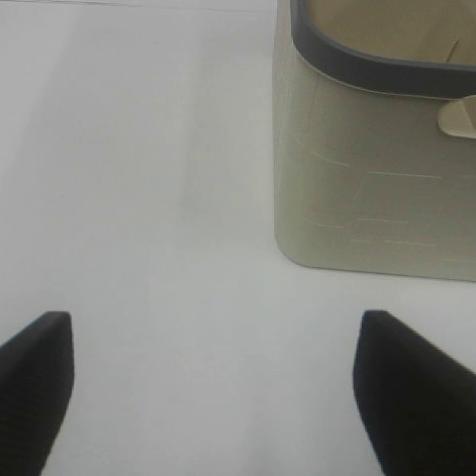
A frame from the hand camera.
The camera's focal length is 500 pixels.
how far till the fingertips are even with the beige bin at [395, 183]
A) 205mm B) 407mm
A
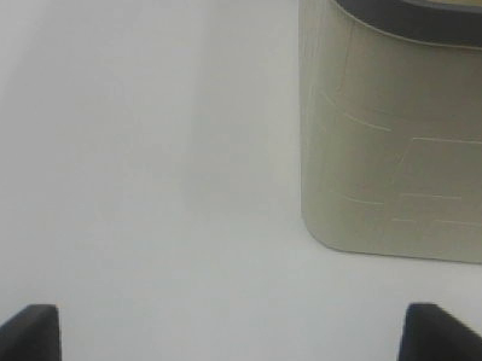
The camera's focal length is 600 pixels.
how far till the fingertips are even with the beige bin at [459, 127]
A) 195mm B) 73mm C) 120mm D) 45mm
A
